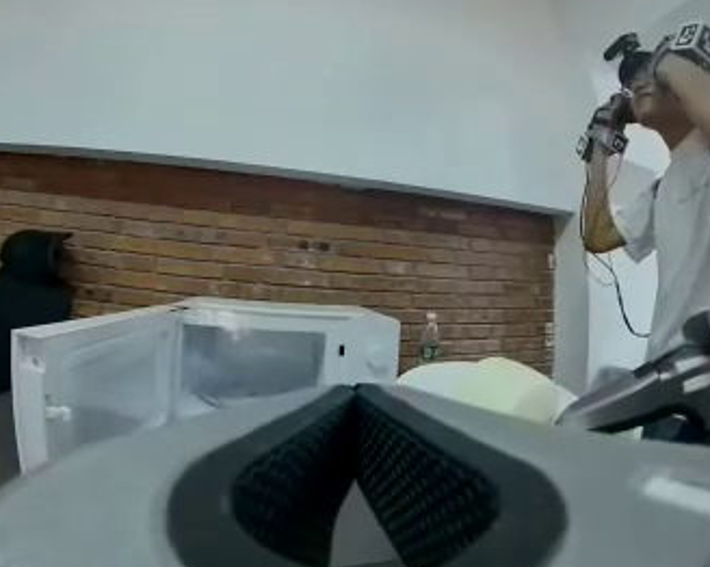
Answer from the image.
The segment joining the brick wall located at <312, 254> and the spot at <351, 169> has a length of 33 cm.
Measured from the camera, the spot at <351, 169> is 103 cm away.
Measured from the camera, the brick wall located at <312, 254> is 114 cm away.
In this image, the depth of the spot at <104, 117> is roughly 84 cm.
Looking through the camera, the spot at <498, 185> is about 116 cm away.
The estimated depth of the spot at <252, 204> from the camera is 109 cm.
